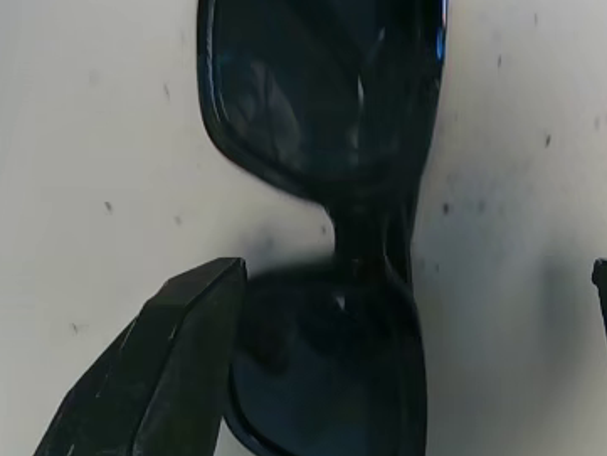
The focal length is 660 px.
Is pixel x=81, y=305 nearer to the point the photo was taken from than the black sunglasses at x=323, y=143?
Nope

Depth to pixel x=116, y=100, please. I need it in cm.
Approximately 14.6 cm.

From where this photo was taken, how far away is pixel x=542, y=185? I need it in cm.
Depth: 15.4 cm.

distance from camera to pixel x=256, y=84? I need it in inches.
About 5.2 in.

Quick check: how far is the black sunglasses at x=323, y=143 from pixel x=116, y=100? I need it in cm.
They're about 4.8 cm apart.

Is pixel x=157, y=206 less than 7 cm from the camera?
Nope

